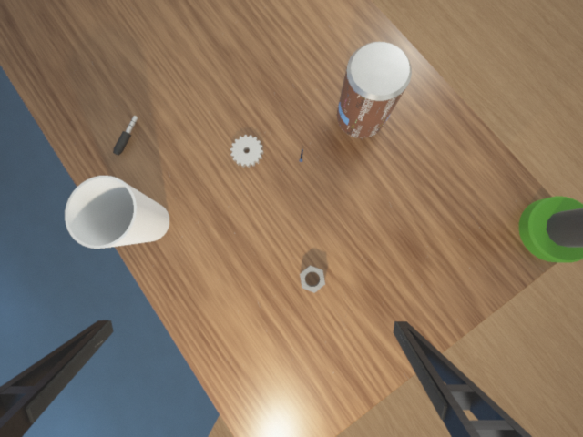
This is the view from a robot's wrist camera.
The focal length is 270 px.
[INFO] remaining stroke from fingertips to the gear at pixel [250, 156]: 34 cm
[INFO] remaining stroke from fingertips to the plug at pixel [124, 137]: 36 cm
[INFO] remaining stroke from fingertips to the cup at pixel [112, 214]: 28 cm
